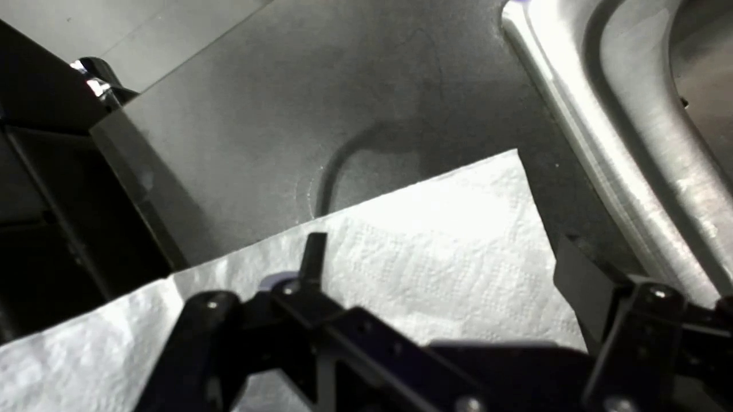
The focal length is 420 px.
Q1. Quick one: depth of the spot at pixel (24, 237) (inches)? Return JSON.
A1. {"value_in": 6.1}

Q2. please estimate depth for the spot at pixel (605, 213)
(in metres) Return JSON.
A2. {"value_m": 0.179}

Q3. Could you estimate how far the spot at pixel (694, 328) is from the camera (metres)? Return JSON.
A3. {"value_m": 0.110}

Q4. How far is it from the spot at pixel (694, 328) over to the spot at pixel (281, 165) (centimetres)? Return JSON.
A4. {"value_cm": 16.1}

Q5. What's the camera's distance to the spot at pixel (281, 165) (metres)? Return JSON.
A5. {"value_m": 0.196}

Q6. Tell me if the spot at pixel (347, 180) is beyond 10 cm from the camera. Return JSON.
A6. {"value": true}

